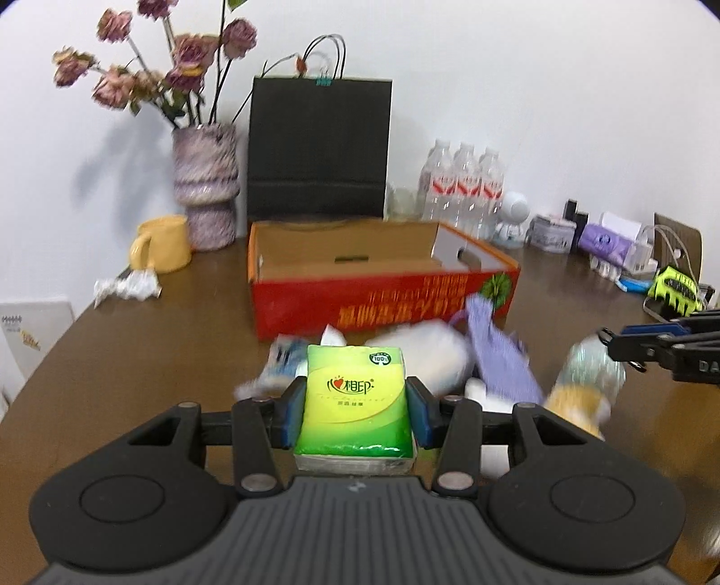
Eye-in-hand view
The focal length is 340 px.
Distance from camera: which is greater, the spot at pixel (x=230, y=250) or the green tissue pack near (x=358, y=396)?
spot at pixel (x=230, y=250)
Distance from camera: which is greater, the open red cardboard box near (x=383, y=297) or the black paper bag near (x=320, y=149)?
black paper bag
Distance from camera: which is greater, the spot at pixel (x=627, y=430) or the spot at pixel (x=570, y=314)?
spot at pixel (x=570, y=314)
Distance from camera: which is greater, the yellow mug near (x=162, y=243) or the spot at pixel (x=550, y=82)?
spot at pixel (x=550, y=82)
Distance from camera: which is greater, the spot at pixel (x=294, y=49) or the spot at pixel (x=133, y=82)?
spot at pixel (x=294, y=49)
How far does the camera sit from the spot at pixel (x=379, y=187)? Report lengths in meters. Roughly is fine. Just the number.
0.59
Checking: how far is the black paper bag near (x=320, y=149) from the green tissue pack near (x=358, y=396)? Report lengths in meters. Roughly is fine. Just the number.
0.52
